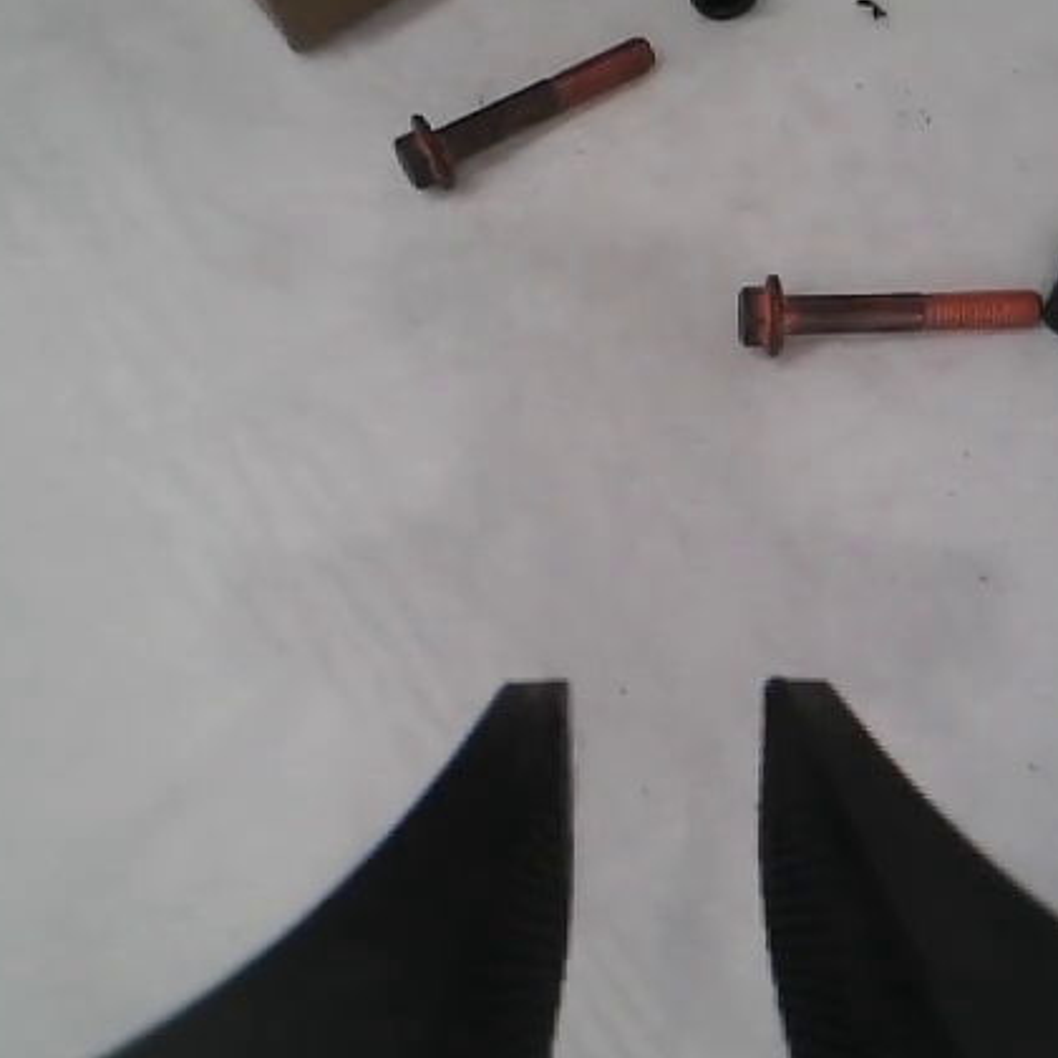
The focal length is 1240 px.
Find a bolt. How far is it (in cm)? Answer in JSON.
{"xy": [429, 154], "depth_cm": 31.6}
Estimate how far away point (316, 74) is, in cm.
34.0
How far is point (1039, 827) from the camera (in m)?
0.268
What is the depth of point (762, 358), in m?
0.307
